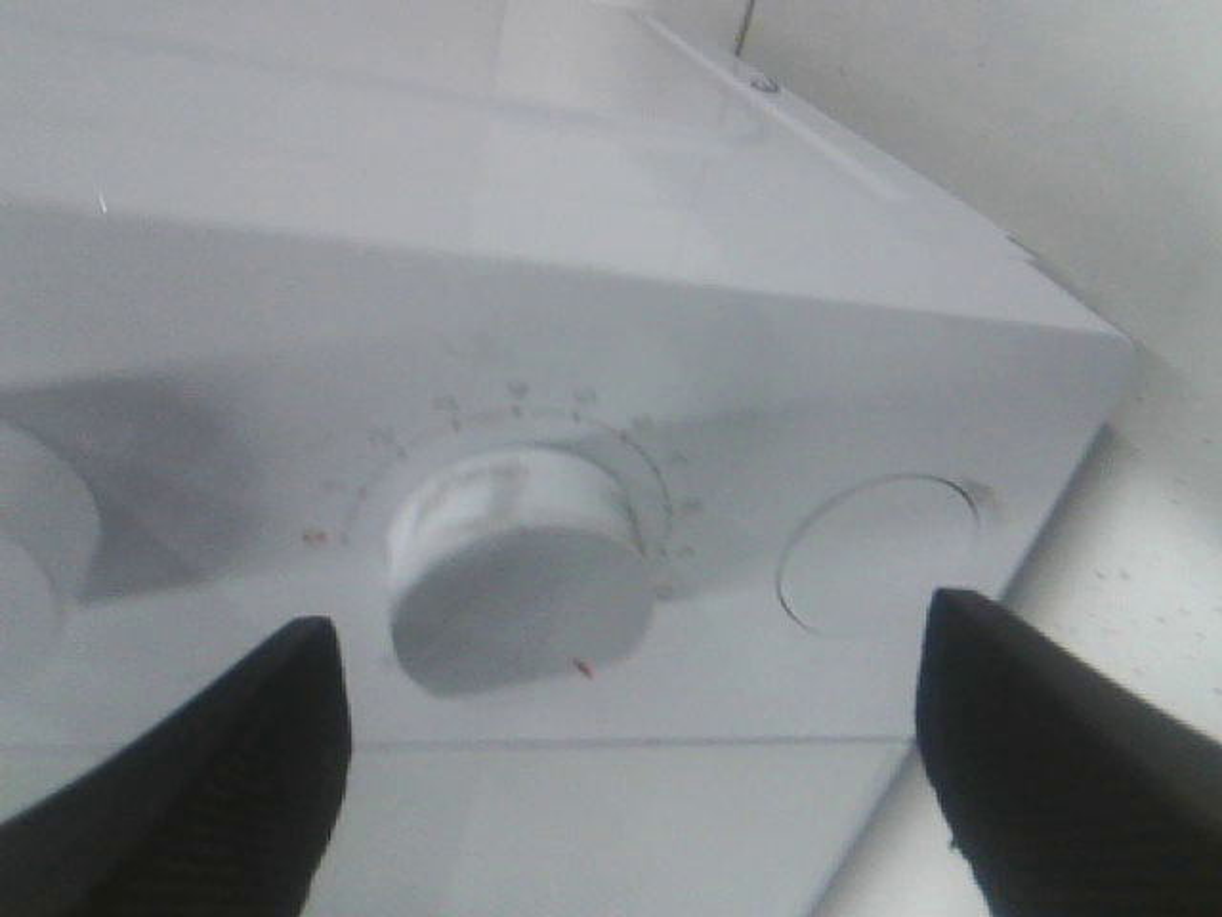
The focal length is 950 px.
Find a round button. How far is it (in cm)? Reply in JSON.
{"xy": [520, 583], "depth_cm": 12.3}
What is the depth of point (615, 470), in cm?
13.3
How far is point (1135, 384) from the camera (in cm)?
17.2
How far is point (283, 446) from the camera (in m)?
0.12
